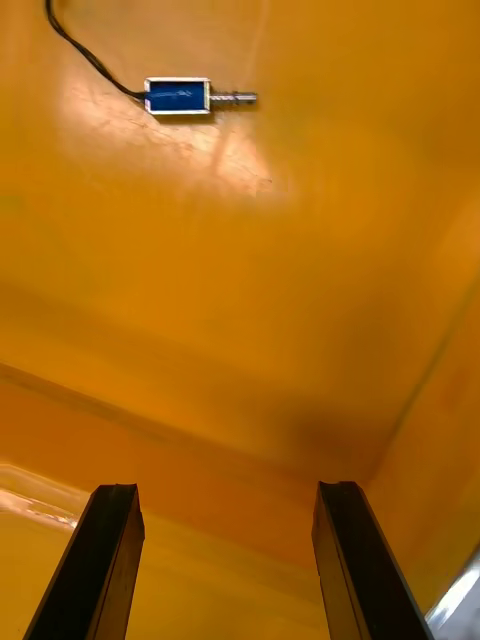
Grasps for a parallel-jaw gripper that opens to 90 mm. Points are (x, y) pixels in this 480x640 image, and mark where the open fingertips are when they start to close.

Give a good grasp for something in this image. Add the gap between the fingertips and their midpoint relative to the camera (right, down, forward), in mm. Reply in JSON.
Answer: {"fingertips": [[186, 58], [187, 141]], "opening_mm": 37, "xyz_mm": [-21, -103, 192]}

